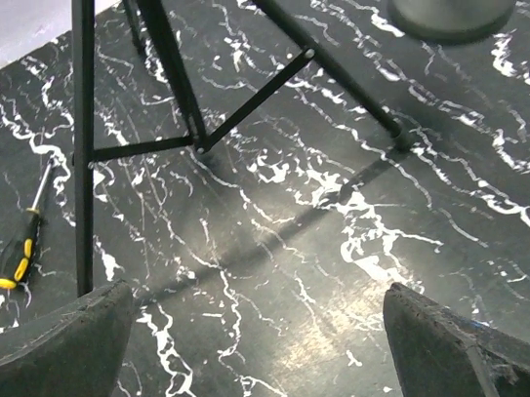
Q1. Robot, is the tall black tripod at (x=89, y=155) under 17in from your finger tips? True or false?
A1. true

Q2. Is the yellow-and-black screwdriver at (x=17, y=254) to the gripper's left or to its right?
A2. left

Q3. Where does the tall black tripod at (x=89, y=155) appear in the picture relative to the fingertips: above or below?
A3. above

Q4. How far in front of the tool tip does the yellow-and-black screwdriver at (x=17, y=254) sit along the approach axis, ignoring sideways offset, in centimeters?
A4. ~16.5cm

